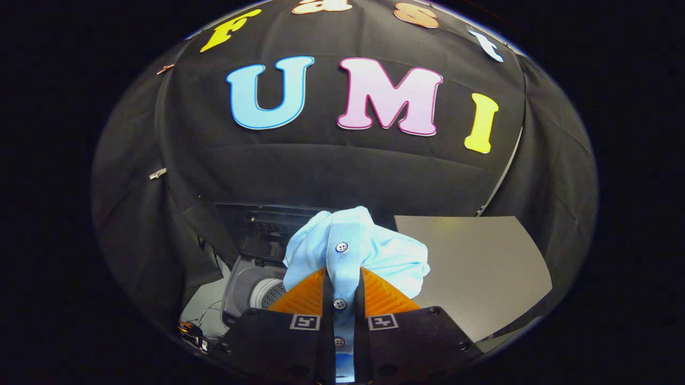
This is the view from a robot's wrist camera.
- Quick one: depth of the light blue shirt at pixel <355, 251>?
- 0.133 m
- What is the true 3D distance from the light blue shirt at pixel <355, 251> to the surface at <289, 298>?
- 0.066 m
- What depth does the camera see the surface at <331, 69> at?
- 0.405 m
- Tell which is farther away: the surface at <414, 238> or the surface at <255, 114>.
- the surface at <255, 114>
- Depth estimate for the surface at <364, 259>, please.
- 0.140 m
